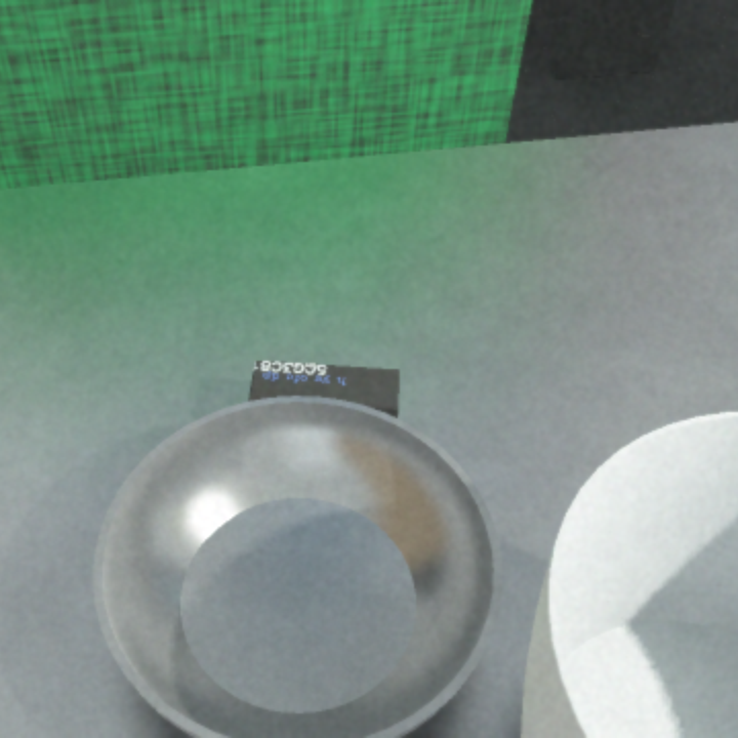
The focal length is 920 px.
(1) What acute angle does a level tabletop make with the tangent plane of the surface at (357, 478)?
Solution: 43°
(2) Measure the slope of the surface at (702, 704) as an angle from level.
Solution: 0°
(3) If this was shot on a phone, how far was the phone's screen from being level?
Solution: 42°
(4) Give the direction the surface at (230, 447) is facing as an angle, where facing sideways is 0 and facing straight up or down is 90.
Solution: 33°
